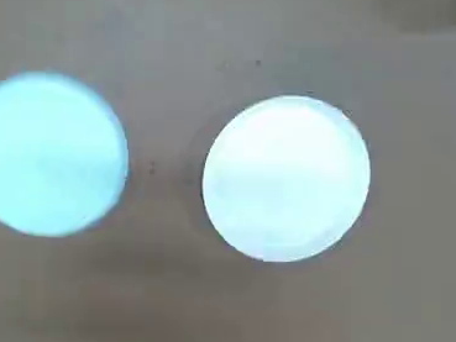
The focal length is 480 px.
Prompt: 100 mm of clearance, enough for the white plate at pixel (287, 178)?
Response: no

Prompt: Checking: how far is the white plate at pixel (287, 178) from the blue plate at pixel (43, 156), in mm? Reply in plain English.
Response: 268 mm

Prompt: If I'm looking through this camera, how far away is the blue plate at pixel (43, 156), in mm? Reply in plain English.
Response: That's 508 mm.

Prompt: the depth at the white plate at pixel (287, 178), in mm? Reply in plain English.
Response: Looks like 537 mm.

